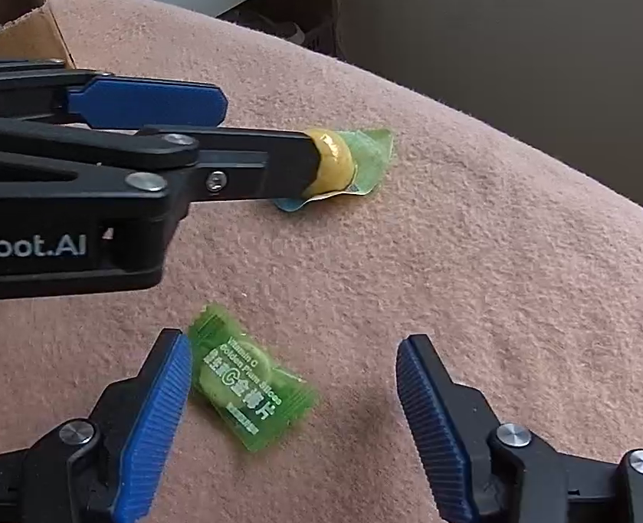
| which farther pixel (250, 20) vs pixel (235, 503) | pixel (250, 20) |
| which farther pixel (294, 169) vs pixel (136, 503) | pixel (294, 169) |
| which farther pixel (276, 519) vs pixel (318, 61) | pixel (318, 61) |
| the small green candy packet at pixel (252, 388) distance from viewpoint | 13.1 cm |
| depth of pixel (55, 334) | 14.9 cm |
